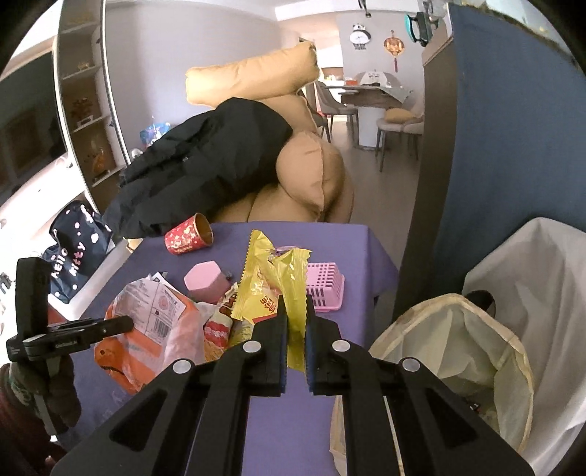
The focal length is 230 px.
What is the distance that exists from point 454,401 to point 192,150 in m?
0.83

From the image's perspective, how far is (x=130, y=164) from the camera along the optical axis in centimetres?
58.1

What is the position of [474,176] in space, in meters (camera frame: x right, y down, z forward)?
(0.249, -0.096, 0.225)

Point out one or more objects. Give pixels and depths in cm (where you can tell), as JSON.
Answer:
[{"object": "pink basket", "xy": [326, 287], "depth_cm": 25.5}, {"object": "yellow wrapper", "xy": [271, 282]}, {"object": "lined bin", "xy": [458, 352], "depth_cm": 20.3}]

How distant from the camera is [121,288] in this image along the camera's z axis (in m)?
0.37

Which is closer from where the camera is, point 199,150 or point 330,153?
point 330,153

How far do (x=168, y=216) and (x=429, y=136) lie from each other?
2.242 feet

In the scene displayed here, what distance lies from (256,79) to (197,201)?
0.68 metres

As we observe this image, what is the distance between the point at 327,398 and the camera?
7.30 inches

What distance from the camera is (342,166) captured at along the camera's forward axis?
20.55 inches

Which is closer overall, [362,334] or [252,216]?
[362,334]

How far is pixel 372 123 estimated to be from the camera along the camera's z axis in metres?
2.24

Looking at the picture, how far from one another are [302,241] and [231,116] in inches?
21.94

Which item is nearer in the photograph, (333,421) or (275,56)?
(333,421)

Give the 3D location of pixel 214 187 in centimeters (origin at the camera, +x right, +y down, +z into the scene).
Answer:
(-19.4, -14.4, 52.3)

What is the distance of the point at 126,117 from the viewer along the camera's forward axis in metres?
1.37

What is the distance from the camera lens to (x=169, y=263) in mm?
408

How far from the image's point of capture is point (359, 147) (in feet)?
8.44
